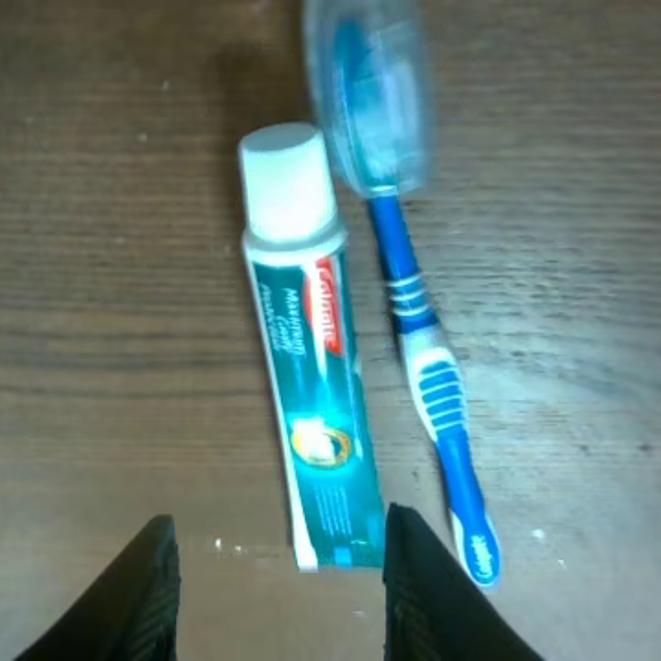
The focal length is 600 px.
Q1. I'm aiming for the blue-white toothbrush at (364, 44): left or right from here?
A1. Right

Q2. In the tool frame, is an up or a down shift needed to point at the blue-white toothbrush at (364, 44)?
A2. Up

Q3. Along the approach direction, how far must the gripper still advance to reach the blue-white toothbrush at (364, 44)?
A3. 0.04 m

